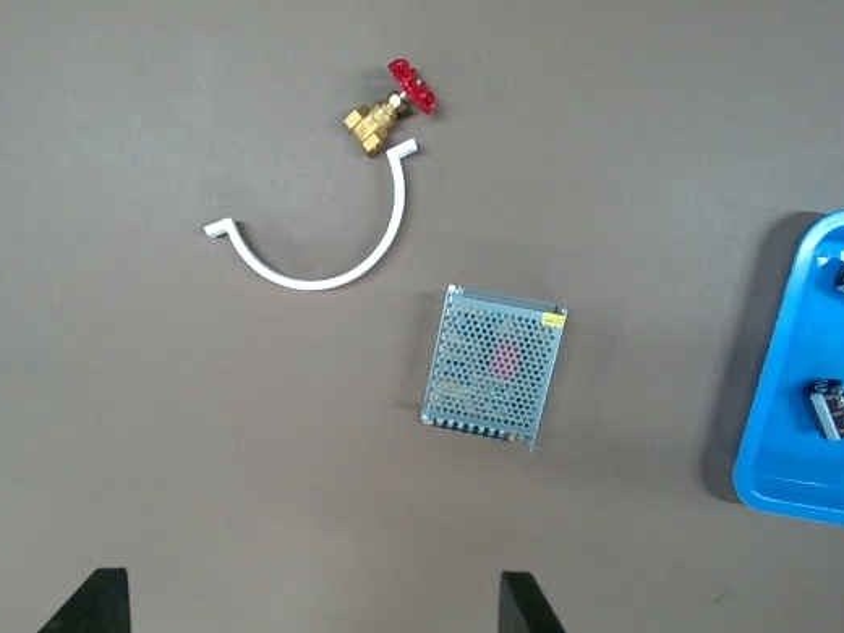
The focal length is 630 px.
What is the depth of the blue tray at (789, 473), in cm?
55.3
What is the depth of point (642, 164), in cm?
53.1
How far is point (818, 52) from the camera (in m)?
0.503
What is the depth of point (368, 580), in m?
0.633
